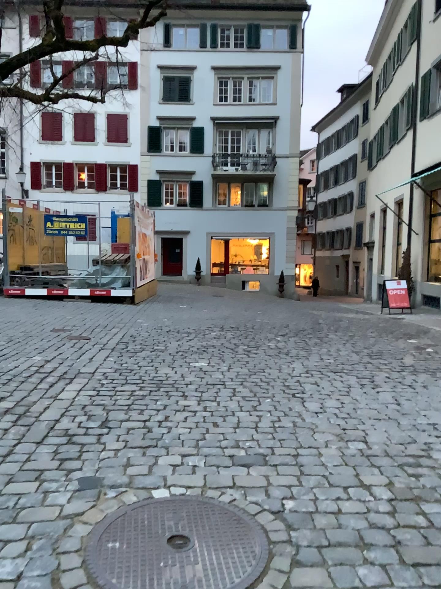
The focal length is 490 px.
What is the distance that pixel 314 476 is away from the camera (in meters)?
2.70

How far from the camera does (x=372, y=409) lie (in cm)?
394

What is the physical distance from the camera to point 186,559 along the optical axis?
1941 millimetres

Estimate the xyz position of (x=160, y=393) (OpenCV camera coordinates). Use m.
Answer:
(-0.51, 0.92, 4.24)

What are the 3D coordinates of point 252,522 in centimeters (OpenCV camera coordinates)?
(15, 106, 220)

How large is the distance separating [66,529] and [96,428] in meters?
1.24

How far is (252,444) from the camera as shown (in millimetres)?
3143

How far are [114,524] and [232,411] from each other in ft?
5.69

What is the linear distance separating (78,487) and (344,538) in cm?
133

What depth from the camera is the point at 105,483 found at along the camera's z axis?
255 cm

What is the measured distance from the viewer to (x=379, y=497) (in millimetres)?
2488

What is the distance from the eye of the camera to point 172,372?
195 inches

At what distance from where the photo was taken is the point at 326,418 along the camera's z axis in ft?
12.1

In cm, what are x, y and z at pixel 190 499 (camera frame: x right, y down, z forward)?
(-14, 104, 240)

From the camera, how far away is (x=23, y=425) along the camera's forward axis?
11.1ft

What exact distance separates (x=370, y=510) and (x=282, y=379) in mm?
2476
